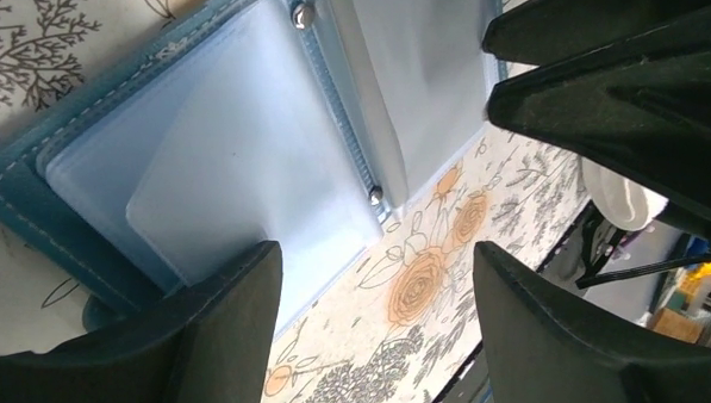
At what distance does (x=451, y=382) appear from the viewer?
0.322 meters

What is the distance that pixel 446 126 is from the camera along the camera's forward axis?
0.604 ft

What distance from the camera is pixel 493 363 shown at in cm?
12.4

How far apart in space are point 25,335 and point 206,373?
5.6 centimetres

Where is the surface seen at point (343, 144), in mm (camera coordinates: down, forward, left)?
(-17, 155, 3)

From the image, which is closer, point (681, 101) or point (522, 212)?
point (681, 101)

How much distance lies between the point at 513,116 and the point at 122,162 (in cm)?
10.4

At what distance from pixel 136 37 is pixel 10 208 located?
0.136 ft

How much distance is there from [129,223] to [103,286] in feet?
0.059

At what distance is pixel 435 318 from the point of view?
0.264 m

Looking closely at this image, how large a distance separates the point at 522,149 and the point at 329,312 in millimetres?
132

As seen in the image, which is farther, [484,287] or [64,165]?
[484,287]

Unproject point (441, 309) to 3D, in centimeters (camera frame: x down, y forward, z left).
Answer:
(5.6, 26.6, -4.5)

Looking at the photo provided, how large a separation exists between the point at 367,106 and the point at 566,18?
0.072 metres

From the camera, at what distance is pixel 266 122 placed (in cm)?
13.3

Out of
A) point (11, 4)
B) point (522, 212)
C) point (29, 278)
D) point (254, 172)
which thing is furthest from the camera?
point (522, 212)

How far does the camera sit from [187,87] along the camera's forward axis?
115 millimetres

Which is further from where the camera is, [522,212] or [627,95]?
[522,212]

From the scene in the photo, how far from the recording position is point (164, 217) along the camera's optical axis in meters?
0.122

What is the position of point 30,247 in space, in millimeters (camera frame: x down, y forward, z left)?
(9, 111, 68)

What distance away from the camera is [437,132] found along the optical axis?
182mm

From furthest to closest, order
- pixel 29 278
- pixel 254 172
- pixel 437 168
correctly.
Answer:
pixel 437 168 → pixel 254 172 → pixel 29 278

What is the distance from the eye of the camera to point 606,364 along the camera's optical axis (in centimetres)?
6.2
